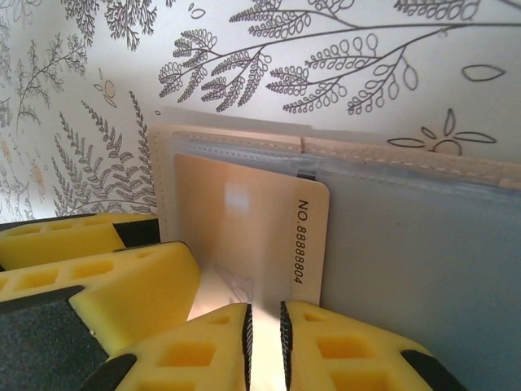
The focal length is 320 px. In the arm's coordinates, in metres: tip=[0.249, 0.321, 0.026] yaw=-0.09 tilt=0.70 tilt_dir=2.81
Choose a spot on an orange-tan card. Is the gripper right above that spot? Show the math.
Orange-tan card: pixel (244, 220)
Where the gripper would land: (275, 309)
Gap right in the picture ~ -0.010 m
Gap up in the picture ~ 0.027 m
Picture right, in the arm's axes = (cos(yaw), sin(yaw)) = (cos(-0.09), sin(-0.09)) = (0.996, -0.090)
Picture up, in the arm's axes = (-sin(yaw), cos(yaw)) = (0.090, 0.996)
Move = gap right * picture right + gap up * picture up = -0.010 * (0.996, -0.090) + 0.027 * (0.090, 0.996) = (-0.008, 0.028) m
New position = tip + move = (0.249, 0.321) + (-0.008, 0.028) = (0.241, 0.349) m
Distance to move = sqrt((-0.008)**2 + 0.028**2) = 0.029 m
Lined up (within 0.02 m)? 0.029 >= 0.02, so no
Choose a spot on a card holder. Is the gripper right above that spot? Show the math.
Card holder: pixel (391, 159)
Where the gripper would land: (275, 309)
Gap right in the picture ~ 0.028 m
Gap up in the picture ~ 0.048 m
Picture right, in the arm's axes = (cos(yaw), sin(yaw)) = (cos(-0.09), sin(-0.09)) = (0.996, -0.090)
Picture up, in the arm's axes = (-sin(yaw), cos(yaw)) = (0.090, 0.996)
Move = gap right * picture right + gap up * picture up = 0.028 * (0.996, -0.090) + 0.048 * (0.090, 0.996) = (0.032, 0.045) m
New position = tip + move = (0.249, 0.321) + (0.032, 0.045) = (0.281, 0.366) m
Distance to move = sqrt(0.032**2 + 0.045**2) = 0.055 m
Lined up (within 0.02 m)? 0.055 >= 0.02, so no
